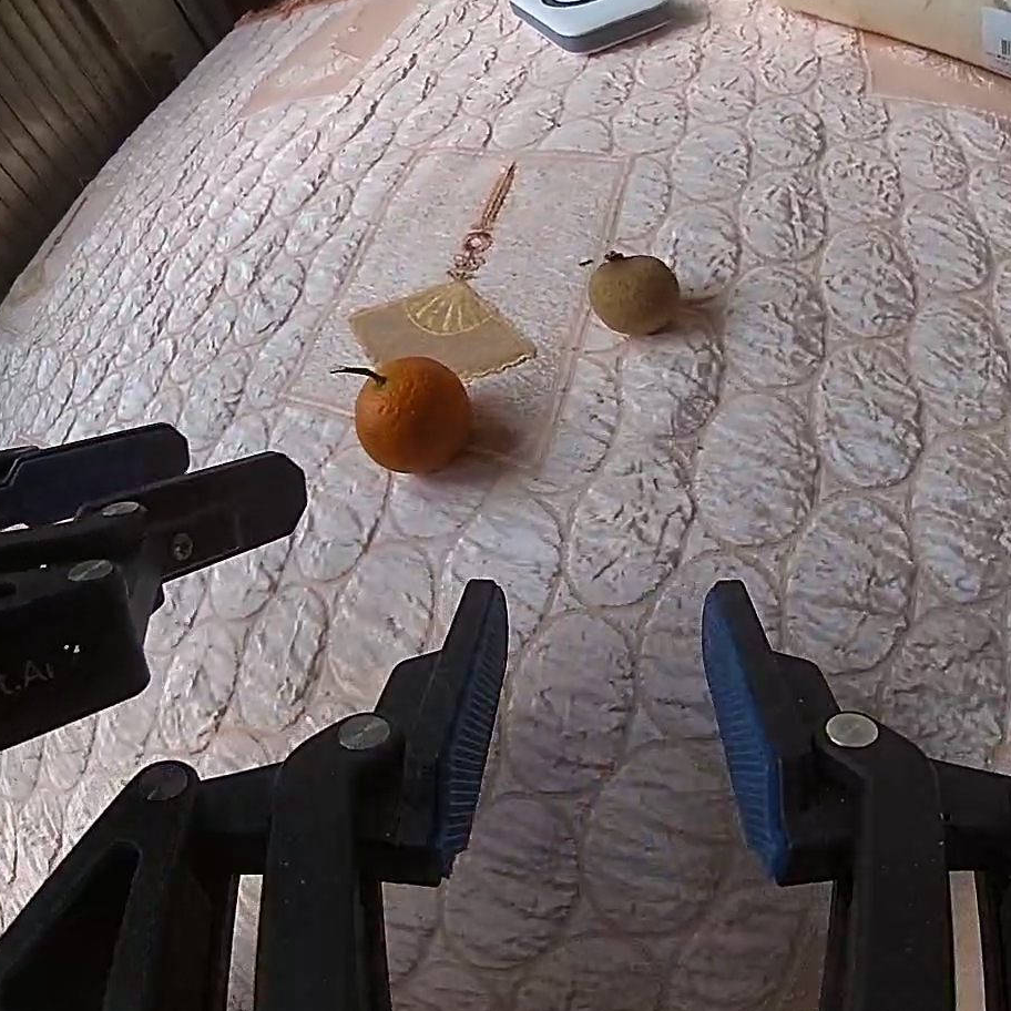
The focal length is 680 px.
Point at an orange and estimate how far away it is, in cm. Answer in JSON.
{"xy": [411, 409], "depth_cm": 17.3}
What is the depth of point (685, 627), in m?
0.154
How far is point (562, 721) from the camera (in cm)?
14.9
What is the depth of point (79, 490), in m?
0.139
